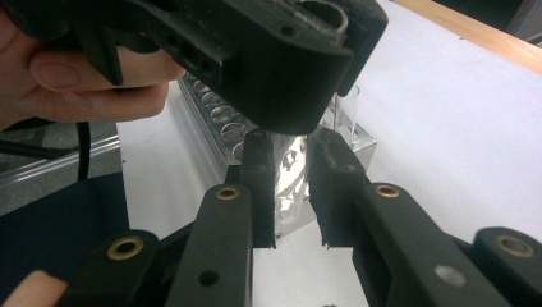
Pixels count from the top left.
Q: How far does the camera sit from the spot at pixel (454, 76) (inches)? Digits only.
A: 13.9
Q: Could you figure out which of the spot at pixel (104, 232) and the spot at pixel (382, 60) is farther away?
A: spot at pixel (382, 60)
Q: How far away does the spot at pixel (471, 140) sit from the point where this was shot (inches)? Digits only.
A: 11.2
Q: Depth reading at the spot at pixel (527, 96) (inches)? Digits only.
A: 12.6
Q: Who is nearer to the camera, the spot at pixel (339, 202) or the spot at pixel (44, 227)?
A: spot at pixel (339, 202)
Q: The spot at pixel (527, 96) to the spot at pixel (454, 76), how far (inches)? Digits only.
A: 3.1
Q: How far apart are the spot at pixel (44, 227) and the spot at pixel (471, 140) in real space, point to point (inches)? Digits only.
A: 18.5
